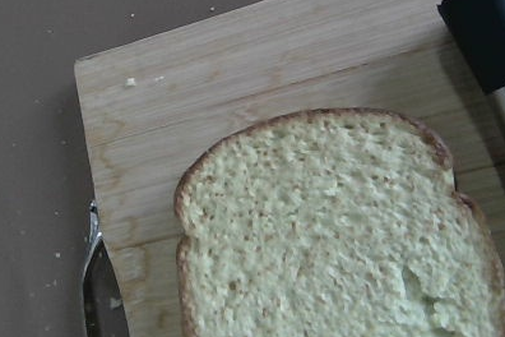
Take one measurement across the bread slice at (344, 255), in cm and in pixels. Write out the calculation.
Real size ≈ 11.1 cm
Edge pixels: (177, 255), (496, 255)
Size in the image = 496 - 177 = 319 px
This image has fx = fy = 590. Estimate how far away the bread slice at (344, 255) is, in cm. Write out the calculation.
Distance from the camera = focal length × real size / size in the image = 590 × 11.1 / 319 = 20.5 cm
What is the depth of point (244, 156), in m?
0.219
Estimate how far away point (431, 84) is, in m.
0.222
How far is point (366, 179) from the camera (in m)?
0.205
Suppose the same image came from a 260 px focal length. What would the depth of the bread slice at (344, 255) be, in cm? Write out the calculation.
Distance from the camera = focal length × real size / size in the image = 260 × 11.1 / 319 = 9.0 cm
